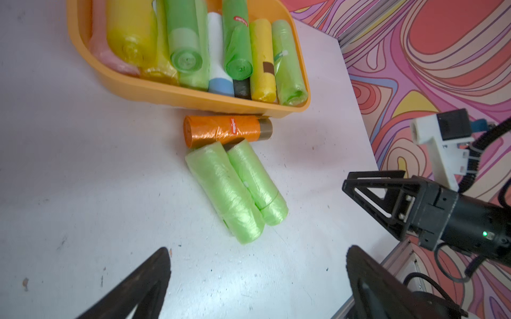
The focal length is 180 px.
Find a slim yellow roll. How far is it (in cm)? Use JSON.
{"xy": [263, 88], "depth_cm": 28.4}
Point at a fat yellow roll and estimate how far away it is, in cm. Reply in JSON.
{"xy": [160, 71], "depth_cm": 22.4}
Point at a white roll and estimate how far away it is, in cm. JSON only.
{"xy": [221, 81], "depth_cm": 28.3}
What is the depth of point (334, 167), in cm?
47.1
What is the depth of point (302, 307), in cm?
31.9
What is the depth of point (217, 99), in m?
0.239
